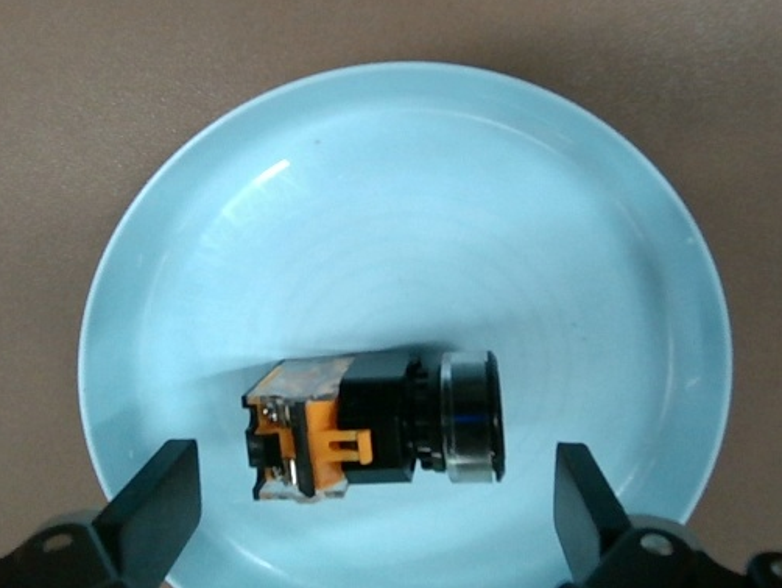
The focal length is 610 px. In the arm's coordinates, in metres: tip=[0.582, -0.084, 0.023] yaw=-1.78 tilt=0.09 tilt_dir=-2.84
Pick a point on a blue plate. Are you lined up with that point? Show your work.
Blue plate: pixel (379, 178)
Spot straight below the gripper: (376, 475)
Offset right in the image ≈ 0.003 m
Offset up in the image ≈ 0.079 m
Image right, in the arm's axes = (cos(yaw), sin(yaw)) = (cos(-1.78), sin(-1.78)) = (-0.208, -0.978)
Image up, in the arm's axes = (-sin(yaw), cos(yaw)) = (0.978, -0.208)
Move = offset right × image right + offset up × image up = 0.003 × (-0.208, -0.978) + 0.079 × (0.978, -0.208) = (0.077, -0.019) m
New position = tip + move = (0.582, -0.084) + (0.077, -0.019) = (0.659, -0.103) m
Length of the move = √(0.077² + (-0.019)²) = 0.079 m
Lined up (within 0.02 m)? 0.079 ≥ 0.02, so no
